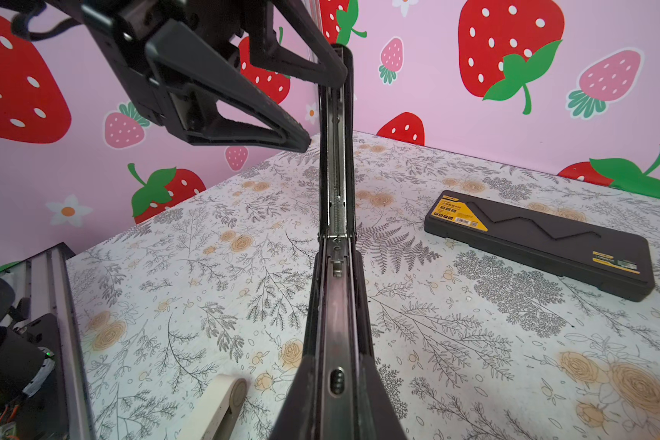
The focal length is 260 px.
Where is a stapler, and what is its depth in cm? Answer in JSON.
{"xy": [205, 433], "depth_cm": 21.2}
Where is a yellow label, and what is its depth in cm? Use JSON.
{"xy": [451, 210], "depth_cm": 40.0}
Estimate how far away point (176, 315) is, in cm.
35.2
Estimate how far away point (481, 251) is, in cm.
36.6
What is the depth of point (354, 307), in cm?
11.7
